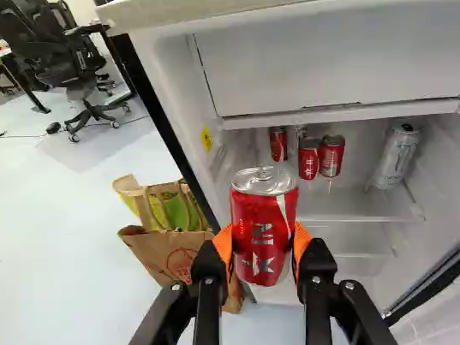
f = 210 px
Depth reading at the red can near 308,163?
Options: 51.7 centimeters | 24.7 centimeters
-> 51.7 centimeters
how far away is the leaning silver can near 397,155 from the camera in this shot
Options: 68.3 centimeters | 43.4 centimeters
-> 43.4 centimeters
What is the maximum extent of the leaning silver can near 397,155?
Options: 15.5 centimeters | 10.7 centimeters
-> 15.5 centimeters
